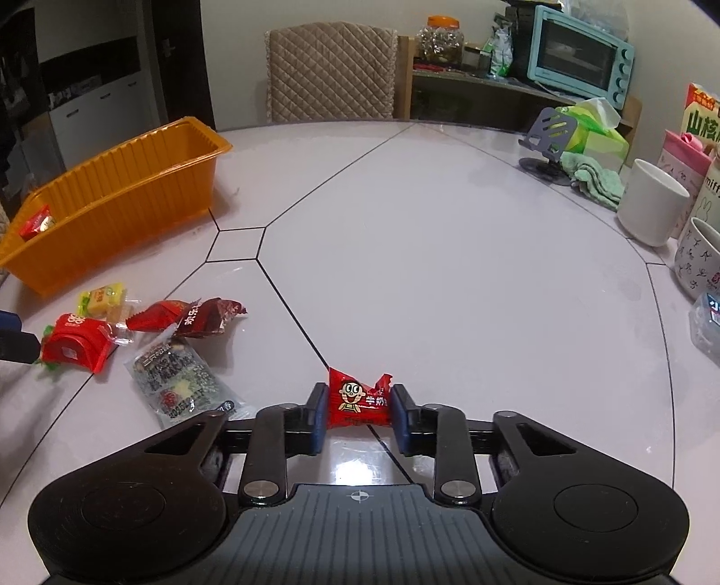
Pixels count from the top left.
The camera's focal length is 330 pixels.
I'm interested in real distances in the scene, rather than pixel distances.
how far between point 516,340 and point 311,84
A rough figure will do.
Answer: ~108 cm
how far between point 606,263 and point 411,411
A rough figure will do.
Answer: ~29 cm
how far between point 498,238 and point 554,55
A rough figure will do.
Answer: ~107 cm
Which object lies further away from the lens, point 411,411 or point 311,84?
Answer: I think point 311,84.
